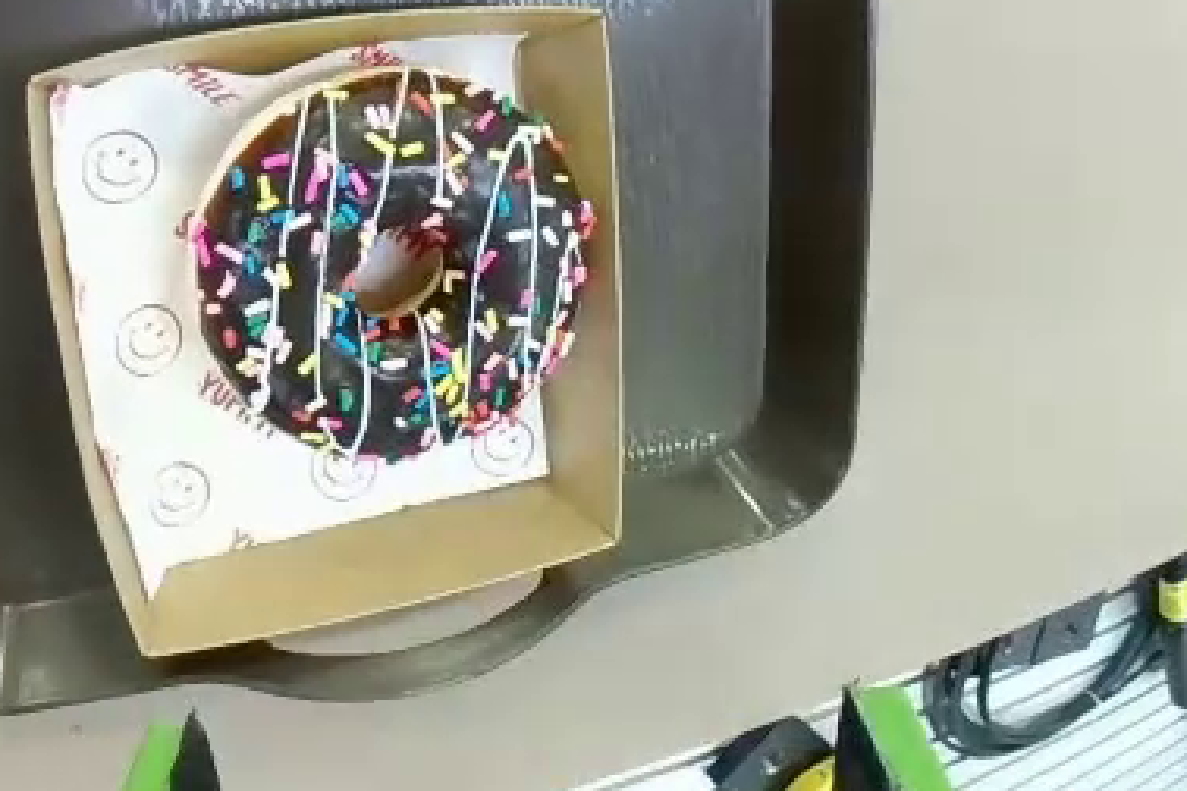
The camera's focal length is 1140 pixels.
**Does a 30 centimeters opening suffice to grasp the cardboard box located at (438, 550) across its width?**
Yes

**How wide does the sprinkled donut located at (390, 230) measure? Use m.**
0.091 meters

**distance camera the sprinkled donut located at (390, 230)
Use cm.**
25.7 centimeters

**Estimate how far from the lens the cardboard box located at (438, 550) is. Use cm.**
30.2 centimeters

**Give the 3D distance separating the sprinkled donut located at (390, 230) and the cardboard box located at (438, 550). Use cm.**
9.3 centimeters

